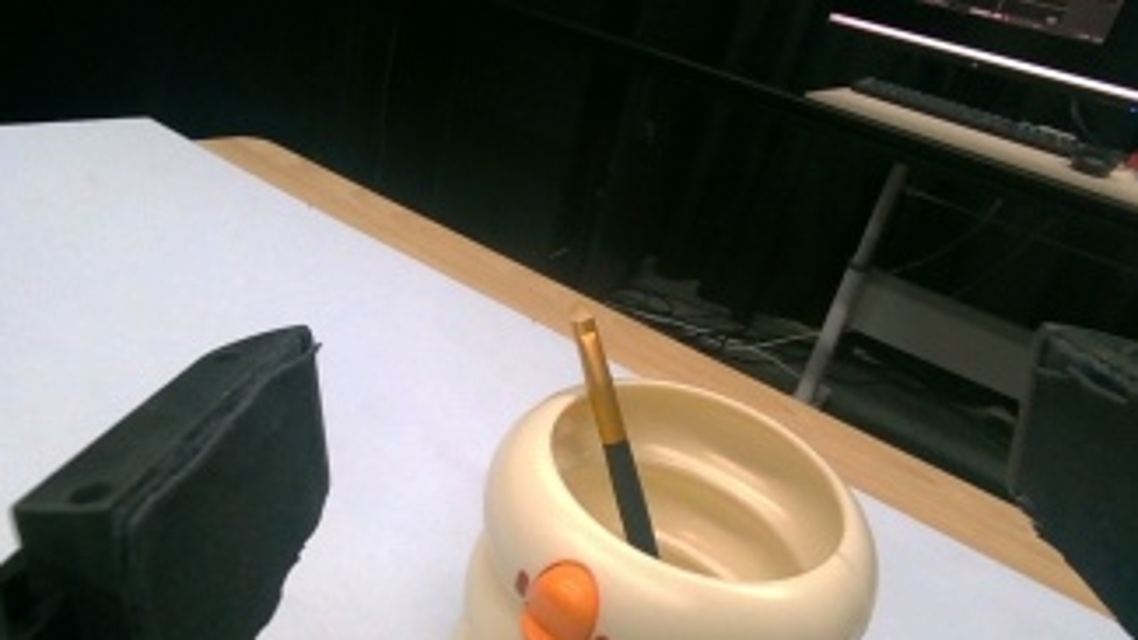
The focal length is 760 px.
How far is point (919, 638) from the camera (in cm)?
30.4
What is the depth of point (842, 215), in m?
1.973
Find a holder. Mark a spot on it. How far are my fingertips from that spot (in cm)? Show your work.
Where the fingertips would meet: pixel (657, 351), depth: about 11.2 cm
Holder: pixel (681, 585), depth: about 16.0 cm
Ahead = object depth - fingertip depth = 16.0 - 11.2 = 4.8 cm
Right of the fingertips: about 0.9 cm
Down from the fingertips: about 5.2 cm
Straight-line distance = sqrt(ahead^2 + right^2 + down^2) = sqrt(4.8^2 + 0.9^2 + 5.2^2) = 7.1 cm
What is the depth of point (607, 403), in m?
0.200
